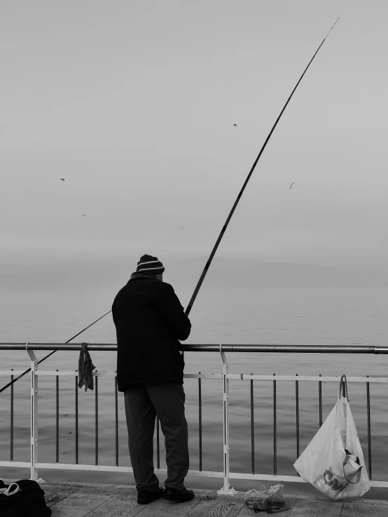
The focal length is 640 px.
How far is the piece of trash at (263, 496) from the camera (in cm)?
401.2
